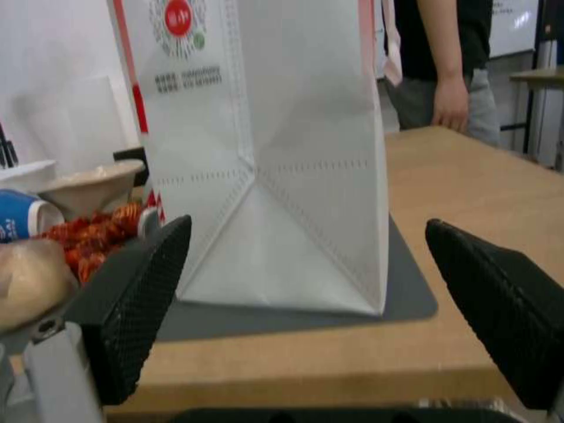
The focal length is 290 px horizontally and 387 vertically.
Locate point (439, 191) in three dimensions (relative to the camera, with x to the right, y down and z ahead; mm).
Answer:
(224, -23, 403)

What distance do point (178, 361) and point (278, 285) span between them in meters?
0.09

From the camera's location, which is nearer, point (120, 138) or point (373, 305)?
point (373, 305)

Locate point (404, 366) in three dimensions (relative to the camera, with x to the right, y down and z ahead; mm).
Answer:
(79, 75, 184)

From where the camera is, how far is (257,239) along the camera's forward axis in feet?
0.80

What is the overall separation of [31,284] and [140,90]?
200 mm

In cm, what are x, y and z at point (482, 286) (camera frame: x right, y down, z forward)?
(6.1, 1.7, 8.7)

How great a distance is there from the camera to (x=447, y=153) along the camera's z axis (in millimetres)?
544

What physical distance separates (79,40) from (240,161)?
85.0cm

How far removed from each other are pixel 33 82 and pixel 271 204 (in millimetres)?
995

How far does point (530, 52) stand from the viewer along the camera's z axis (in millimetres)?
2351

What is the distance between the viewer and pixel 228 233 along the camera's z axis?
9.78 inches

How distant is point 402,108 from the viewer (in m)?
0.88

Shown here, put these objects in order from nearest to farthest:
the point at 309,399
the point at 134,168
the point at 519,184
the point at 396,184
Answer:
the point at 309,399 < the point at 519,184 < the point at 396,184 < the point at 134,168

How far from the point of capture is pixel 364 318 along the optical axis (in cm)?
22.7

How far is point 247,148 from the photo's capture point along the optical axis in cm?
22.5

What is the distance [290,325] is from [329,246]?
2.41 inches

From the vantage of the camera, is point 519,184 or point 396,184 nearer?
point 519,184

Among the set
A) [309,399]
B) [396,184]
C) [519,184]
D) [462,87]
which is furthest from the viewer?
[462,87]

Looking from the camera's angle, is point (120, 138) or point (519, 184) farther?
point (120, 138)

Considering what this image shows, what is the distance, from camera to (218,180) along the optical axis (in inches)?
9.38

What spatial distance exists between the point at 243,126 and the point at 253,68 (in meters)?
0.03

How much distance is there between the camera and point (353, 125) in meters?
0.19
